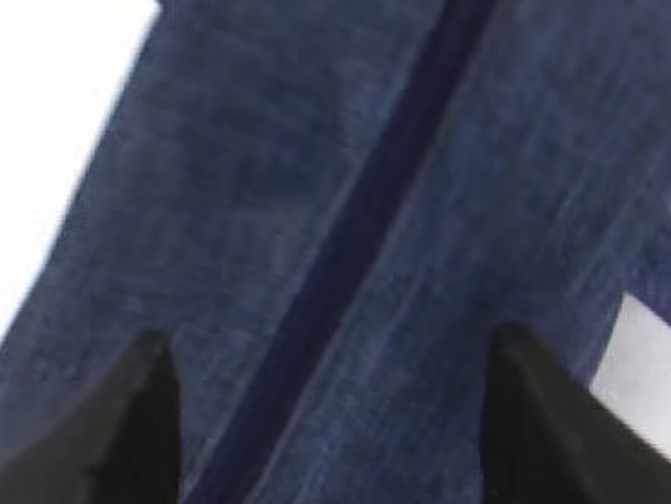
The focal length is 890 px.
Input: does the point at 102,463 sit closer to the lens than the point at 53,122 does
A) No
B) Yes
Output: B
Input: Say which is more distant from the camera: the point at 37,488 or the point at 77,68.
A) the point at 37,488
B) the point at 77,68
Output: B
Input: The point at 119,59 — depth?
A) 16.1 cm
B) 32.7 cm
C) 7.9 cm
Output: B
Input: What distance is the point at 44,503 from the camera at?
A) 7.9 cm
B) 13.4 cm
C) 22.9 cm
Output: A
